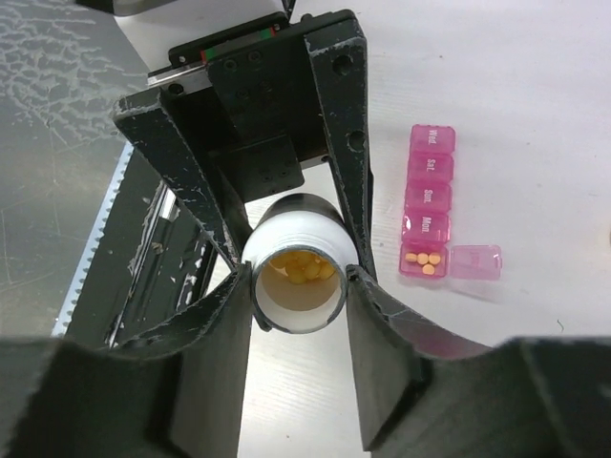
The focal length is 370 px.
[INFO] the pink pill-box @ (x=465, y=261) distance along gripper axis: 8.7 cm
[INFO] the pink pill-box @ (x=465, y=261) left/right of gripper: right
